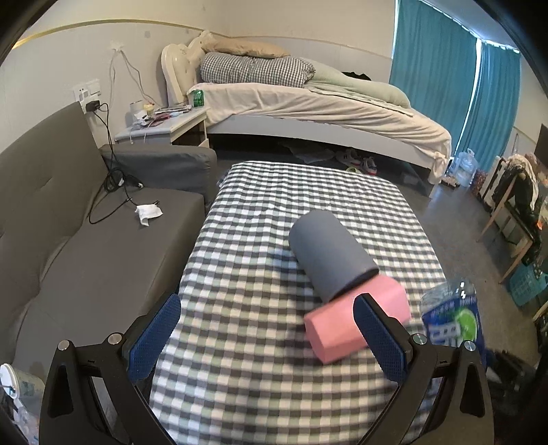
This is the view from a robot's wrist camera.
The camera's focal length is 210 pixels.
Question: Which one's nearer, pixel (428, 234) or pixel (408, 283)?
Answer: pixel (408, 283)

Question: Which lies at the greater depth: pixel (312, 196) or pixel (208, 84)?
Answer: pixel (208, 84)

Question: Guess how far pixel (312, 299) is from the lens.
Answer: about 23.5 centimetres

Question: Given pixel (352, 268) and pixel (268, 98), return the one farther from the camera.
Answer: pixel (268, 98)

